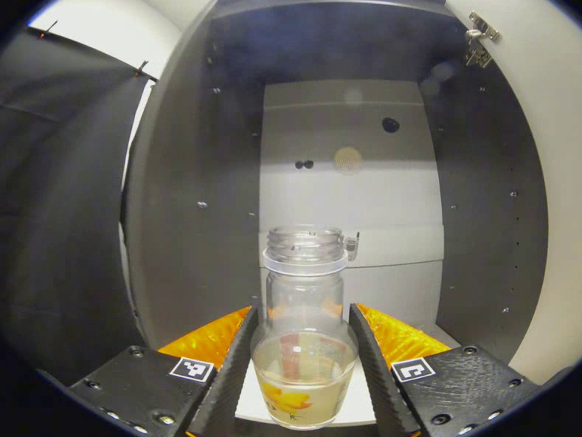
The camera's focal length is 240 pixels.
Q1. What's the as-the-crow-flies distance from the surface at (x=393, y=80) to the open cabinet at (x=195, y=231)?
A1. 507 millimetres.

Q2. distance from camera to the open cabinet at (x=195, y=231)?
A2. 221 millimetres.

Q3. Tell me whether the surface at (x=393, y=80) is closer to the camera than the surface at (x=209, y=100). (yes/no)
A3. No.

Q4. Who's closer to the camera, the surface at (x=279, y=266) or the surface at (x=218, y=125)?
A4. The surface at (x=279, y=266).

Q5. The surface at (x=279, y=266) and the surface at (x=234, y=298): distance?
A5. 233 millimetres.

Q6. Which is more close to camera, the surface at (x=234, y=298) or the surface at (x=206, y=102)?
A6. The surface at (x=206, y=102).

Q7. I'd like to know the distance between the surface at (x=218, y=125) and the surface at (x=206, y=102).
A7. 41 millimetres.

